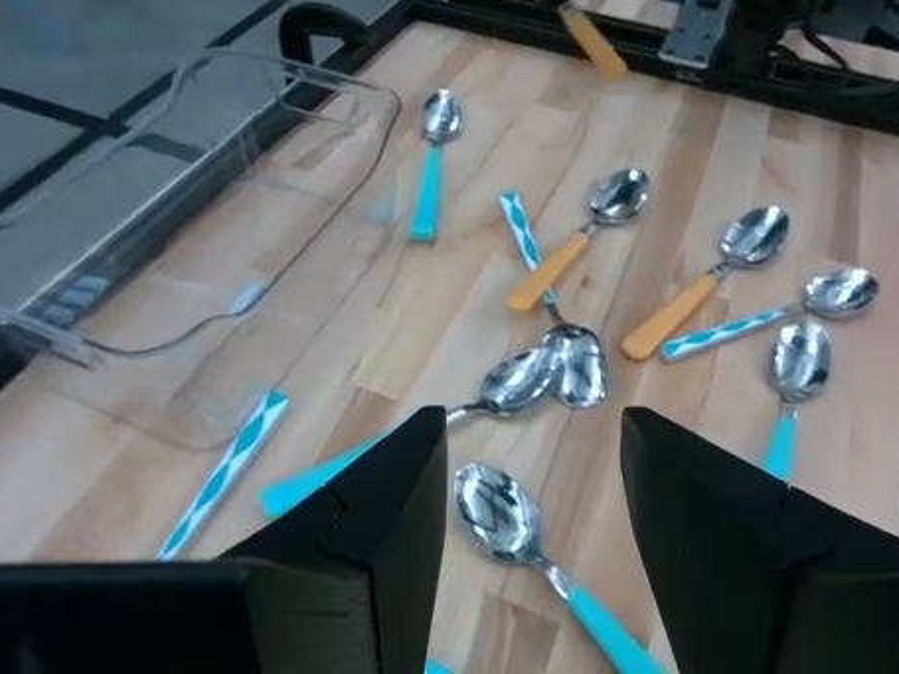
Would the gripper have to move left or right to meet the orange handle @ (639, 344)? right
Tell me how much farther the gripper must advance to line up with the silver spoon @ (840, 291). I need it in millimetres. 342
I need the approach-axis distance from the fingertips to the teal handle @ (423, 228). I need it in millimetres. 383
left or right of the gripper, the silver spoon @ (840, 291)? right
If the end effector travels 600 millimeters straight along where it's pointed, does it stop short of the orange handle @ (639, 344)? No
what sideways move puts the gripper in line with the teal handle @ (423, 228)? I need it in millimetres. Use signs: + is right. -52
